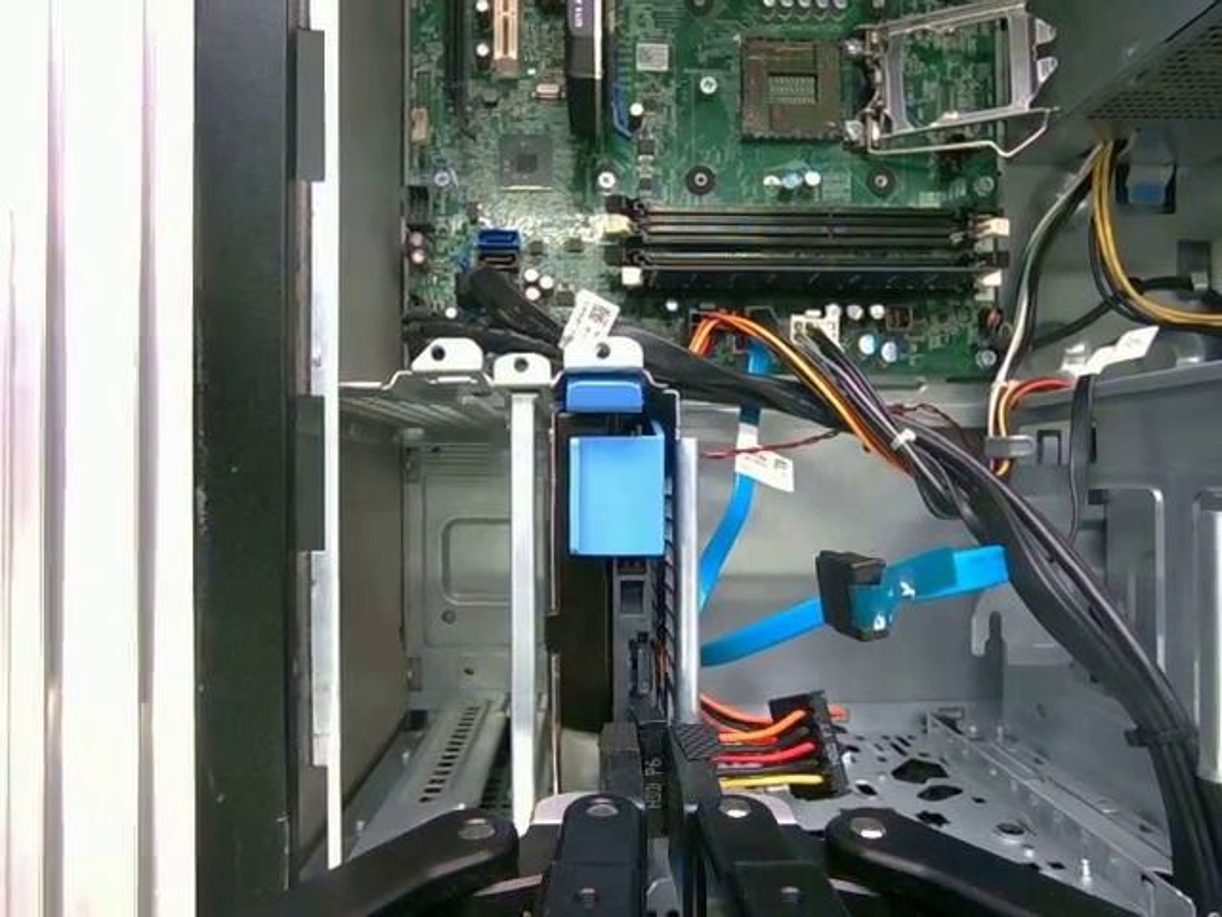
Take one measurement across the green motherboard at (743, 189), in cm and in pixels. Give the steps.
Actual span ≈ 24.1 cm
Edge pixels: (409, 189), (995, 189)
Span in pixels = 995 - 409 = 586 px
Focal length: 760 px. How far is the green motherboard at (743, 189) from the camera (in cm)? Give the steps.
Distance = focal length * actual span / span in pixels = 760 * 24.1 / 586 = 31.3 cm
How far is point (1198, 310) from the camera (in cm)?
32.1
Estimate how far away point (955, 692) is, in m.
0.33
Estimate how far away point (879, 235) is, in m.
0.31
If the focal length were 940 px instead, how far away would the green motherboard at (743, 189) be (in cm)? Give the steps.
Distance = focal length * actual span / span in pixels = 940 * 24.1 / 586 = 38.7 cm
